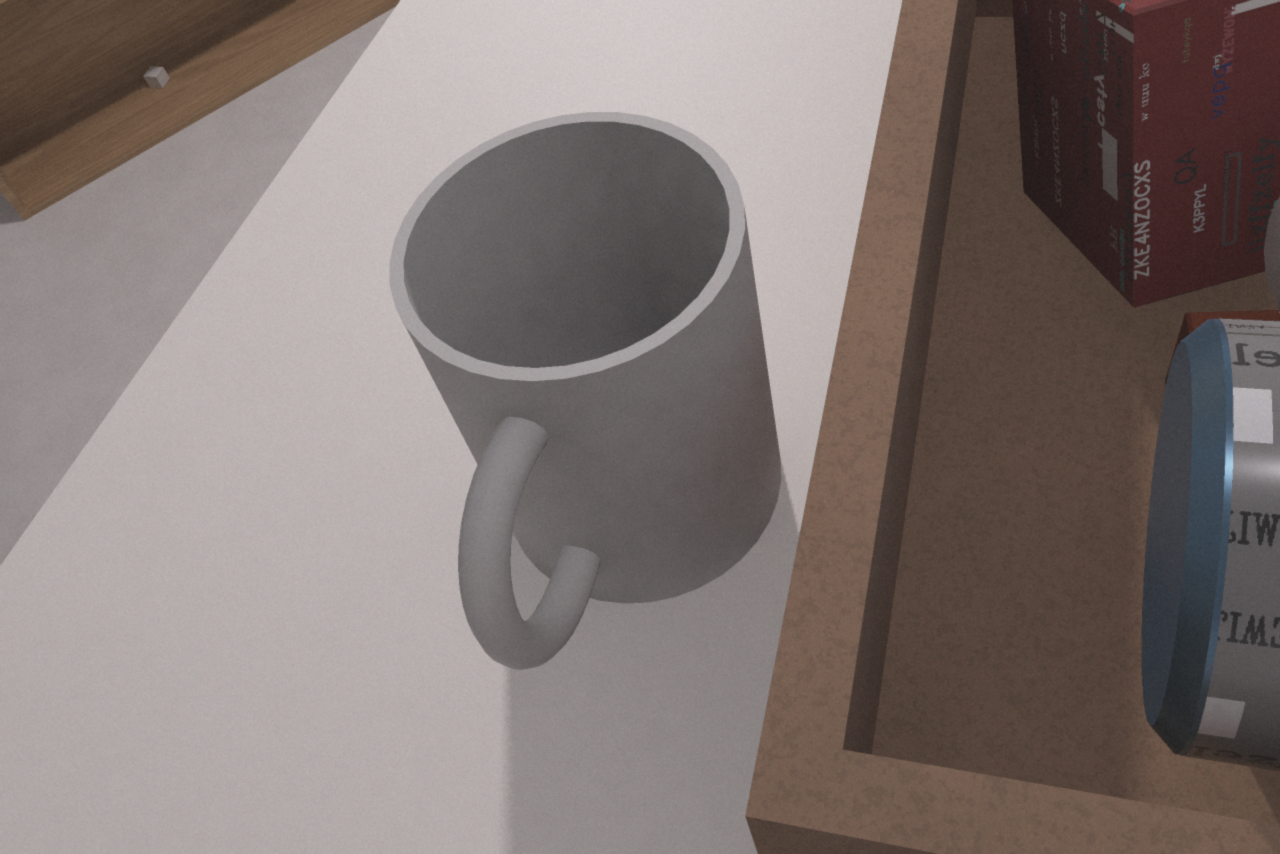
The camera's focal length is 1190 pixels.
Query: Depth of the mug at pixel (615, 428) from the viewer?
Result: 231 mm
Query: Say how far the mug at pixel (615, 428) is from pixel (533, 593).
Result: 81 mm
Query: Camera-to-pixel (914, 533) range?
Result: 285 mm
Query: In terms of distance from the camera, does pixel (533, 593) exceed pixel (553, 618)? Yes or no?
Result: yes
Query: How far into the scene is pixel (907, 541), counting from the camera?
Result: 284 mm
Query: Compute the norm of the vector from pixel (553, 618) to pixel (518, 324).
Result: 78 mm
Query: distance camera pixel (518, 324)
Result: 296 mm
